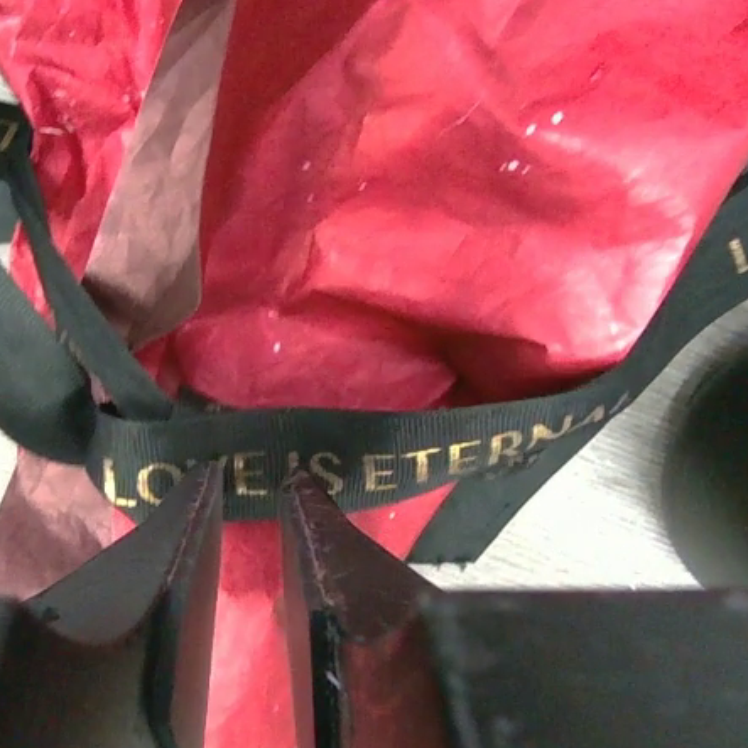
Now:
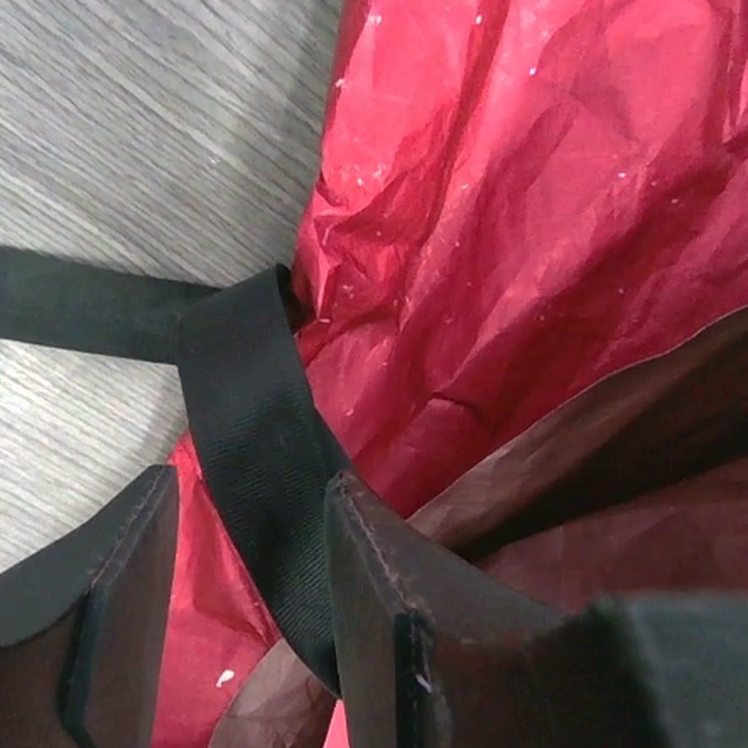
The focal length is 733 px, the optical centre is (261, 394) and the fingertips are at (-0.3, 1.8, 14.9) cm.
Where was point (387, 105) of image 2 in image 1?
out of view
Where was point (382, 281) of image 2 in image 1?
[96, 79]
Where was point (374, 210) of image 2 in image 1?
[47, 9]
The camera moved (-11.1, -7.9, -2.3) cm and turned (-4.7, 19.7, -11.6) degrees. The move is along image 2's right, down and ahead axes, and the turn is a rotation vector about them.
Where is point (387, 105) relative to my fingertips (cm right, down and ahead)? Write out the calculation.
Match in image 1: out of view, so can't triangulate
Depth by eye ~ 16.1 cm
Right of the camera = (x - centre x) * depth / focal length = (387 - 261) * 16.1 / 733 = 2.8 cm
Down from the camera = (y - centre y) * depth / focal length = (105 - 394) * 16.1 / 733 = -6.3 cm
Offset = (right, down, depth) - fingertips = (2.8, -6.3, 16.1) - (-0.3, 1.8, 14.9) = (3.1, -8.1, 1.2) cm
If I closed now, would that point be between the fingertips? no
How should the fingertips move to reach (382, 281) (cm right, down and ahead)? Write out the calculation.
Match in image 1: (96, 79)
Lens distortion: small
Without the rotation = (96, 79) rotated by (4.7, -19.7, 11.6) degrees = (-125, -107)
Shift in x = -125 - 382 = -507 px
Pixels from centre = -125 - 261 = -386 px
Depth = (focal length * move right - pixels from centre * move ahead) / shift = (733 * (-11.1) - (-386) * (-2.3)) / (-507) = (-8136.3 - 887.8) / (-507) = -9024.1 / (-507) = 17.8 cm
Right of the camera = (x - centre x) * depth / focal length = (382 - 261) * 17.8 / 733 = 2.9 cm
Down from the camera = (y - centre y) * depth / focal length = (281 - 394) * 17.8 / 733 = -2.7 cm
Offset = (right, down, depth) - fingertips = (2.9, -2.7, 17.8) - (-0.3, 1.8, 14.9) = (3.2, -4.5, 2.9) cm
If I closed now, would that point be between the fingertips? no
